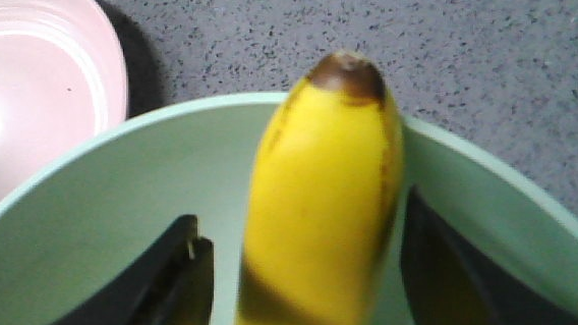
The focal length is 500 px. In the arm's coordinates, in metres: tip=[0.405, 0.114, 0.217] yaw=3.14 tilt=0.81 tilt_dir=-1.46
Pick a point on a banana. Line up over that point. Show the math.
Banana: pixel (325, 187)
Going straight down, the gripper lands at: (306, 248)
Offset right in the image: about 0.006 m
Offset up in the image: about 0.009 m
Image right, in the arm's axes = (cos(yaw), sin(yaw)) = (cos(3.14), sin(3.14)) = (-1.000, 0.002)
Image up, in the arm's axes = (-sin(yaw), cos(yaw)) = (-0.002, -1.000)
Move = offset right * image right + offset up * image up = 0.006 * (-1.000, 0.002) + 0.009 * (-0.002, -1.000) = (-0.006, -0.009) m
New position = tip + move = (0.405, 0.114) + (-0.006, -0.009) = (0.399, 0.105) m
Length of the move = sqrt((-0.006)^2 + (-0.009)^2) = 0.011 m
Lined up before the move (within 0.02 m)? 0.011 < 0.02, so yes
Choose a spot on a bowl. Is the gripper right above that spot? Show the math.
Bowl: pixel (60, 236)
Going straight down, the gripper lands at: (306, 248)
Offset right in the image: about -0.079 m
Offset up in the image: about 0.012 m
Image right, in the arm's axes = (cos(yaw), sin(yaw)) = (cos(3.14), sin(3.14)) = (-1.000, 0.002)
Image up, in the arm's axes = (-sin(yaw), cos(yaw)) = (-0.002, -1.000)
Move = offset right * image right + offset up * image up = -0.079 * (-1.000, 0.002) + 0.012 * (-0.002, -1.000) = (0.079, -0.012) m
New position = tip + move = (0.405, 0.114) + (0.079, -0.012) = (0.484, 0.102) m
Length of the move = sqrt(0.079^2 + (-0.012)^2) = 0.080 m
Lined up (within 0.02 m)? 0.080 >= 0.02, so no
